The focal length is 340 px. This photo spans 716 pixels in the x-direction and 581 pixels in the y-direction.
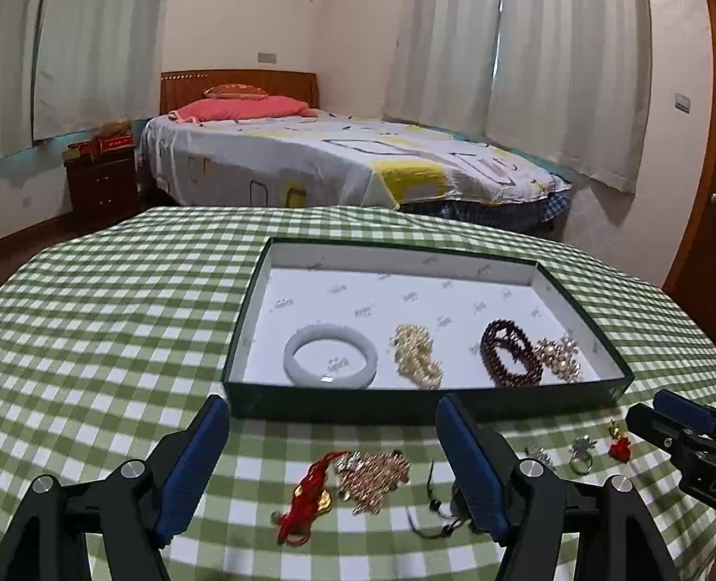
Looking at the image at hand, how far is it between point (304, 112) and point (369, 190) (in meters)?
1.844

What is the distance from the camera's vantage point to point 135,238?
406mm

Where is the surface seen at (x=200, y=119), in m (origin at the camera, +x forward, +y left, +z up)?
(1.680, 0.902, 1.030)

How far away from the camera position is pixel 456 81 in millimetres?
1694

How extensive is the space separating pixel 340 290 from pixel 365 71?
2565 mm

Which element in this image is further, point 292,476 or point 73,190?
point 73,190

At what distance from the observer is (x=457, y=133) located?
1.827 meters

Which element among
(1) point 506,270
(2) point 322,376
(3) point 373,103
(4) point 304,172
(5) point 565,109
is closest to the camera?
(2) point 322,376

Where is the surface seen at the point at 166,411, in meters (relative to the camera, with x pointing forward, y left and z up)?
(0.189, 0.125, -0.079)

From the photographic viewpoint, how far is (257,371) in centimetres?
23.2

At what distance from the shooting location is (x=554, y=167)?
1505mm

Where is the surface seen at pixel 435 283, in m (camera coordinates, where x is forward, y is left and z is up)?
(0.377, -0.087, 0.009)

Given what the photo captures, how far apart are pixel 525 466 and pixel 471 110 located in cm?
205.4

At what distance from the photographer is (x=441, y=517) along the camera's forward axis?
0.504ft

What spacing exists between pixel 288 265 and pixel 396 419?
8.57 inches

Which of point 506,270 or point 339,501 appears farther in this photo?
point 506,270

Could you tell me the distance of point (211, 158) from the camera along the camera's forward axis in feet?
3.520

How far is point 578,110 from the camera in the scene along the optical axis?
1.263m

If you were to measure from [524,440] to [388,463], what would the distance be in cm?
10.4

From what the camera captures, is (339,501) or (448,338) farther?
(448,338)

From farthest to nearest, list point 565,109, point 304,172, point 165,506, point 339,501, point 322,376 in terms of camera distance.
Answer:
1. point 565,109
2. point 304,172
3. point 322,376
4. point 339,501
5. point 165,506

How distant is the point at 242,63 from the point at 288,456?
9.333ft

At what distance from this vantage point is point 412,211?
0.717 m
